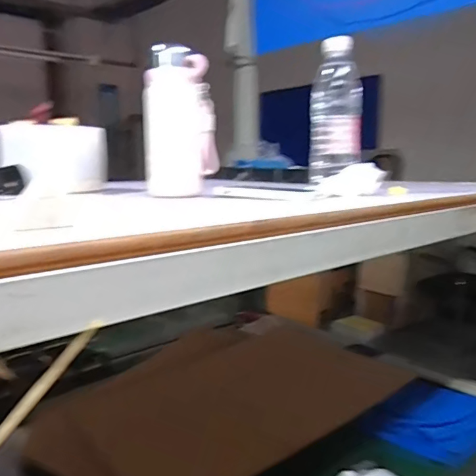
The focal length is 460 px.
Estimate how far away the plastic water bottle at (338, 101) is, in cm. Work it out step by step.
Edges: (335, 36), (333, 175)
Real size ≈ 21.0 cm
Size in the image = √((335 − 333)² + (175 − 36)²) = 139 px
Distance from the camera = focal length × real size ÷ size in the image = 460 × 21.0 ÷ 139 = 69.5 cm
